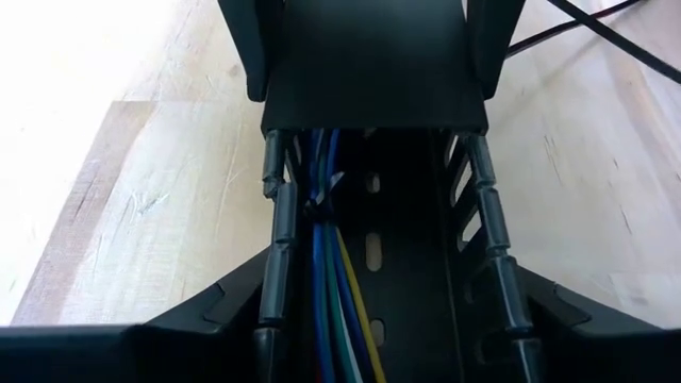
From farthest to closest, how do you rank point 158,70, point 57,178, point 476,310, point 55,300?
point 158,70 > point 57,178 > point 55,300 > point 476,310

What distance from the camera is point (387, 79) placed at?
9.1 centimetres

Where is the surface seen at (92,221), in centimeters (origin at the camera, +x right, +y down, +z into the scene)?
(-8.8, 0.9, 11.9)

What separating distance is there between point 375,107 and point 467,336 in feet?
0.209

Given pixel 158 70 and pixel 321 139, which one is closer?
pixel 321 139

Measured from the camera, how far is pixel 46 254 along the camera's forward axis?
0.375ft

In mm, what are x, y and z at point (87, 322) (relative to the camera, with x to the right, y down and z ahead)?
(-78, 39, 104)

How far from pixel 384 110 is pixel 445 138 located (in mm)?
33

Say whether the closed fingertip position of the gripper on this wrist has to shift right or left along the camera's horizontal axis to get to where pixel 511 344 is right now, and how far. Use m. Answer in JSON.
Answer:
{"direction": "right", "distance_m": 0.025}

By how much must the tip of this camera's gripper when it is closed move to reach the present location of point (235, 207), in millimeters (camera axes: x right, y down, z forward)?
(-48, -14, 11)

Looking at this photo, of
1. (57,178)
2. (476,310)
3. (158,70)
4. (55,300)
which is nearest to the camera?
(476,310)

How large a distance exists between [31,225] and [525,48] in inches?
8.16

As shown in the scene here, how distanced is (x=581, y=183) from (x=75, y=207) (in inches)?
7.15

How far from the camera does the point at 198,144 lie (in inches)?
5.24

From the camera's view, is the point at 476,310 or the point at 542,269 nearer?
the point at 476,310

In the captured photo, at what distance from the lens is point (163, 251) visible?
114mm

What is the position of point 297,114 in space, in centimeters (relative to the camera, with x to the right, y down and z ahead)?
(-1.2, -2.1, 9.0)

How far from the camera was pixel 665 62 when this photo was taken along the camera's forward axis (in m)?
0.146

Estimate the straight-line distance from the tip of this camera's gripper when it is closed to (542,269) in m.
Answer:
0.054

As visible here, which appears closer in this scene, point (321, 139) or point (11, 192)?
point (321, 139)

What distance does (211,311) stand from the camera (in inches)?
2.43

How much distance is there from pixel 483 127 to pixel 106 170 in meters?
0.131

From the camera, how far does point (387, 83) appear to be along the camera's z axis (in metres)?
0.091

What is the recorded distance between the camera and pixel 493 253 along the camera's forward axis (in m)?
0.072

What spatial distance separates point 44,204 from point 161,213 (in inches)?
1.73

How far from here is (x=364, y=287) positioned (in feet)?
0.332

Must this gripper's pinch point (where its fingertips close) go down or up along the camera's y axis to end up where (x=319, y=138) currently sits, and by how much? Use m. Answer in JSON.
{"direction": "up", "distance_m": 0.036}
